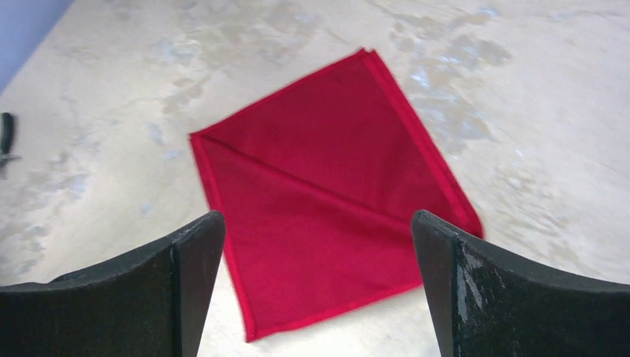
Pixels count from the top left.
jaw tips to the cloth seen at (x=322, y=166) forward along the gripper's pointing direction:
140 mm
side shift to align with the cloth seen at (x=322, y=166):
right: 3 mm
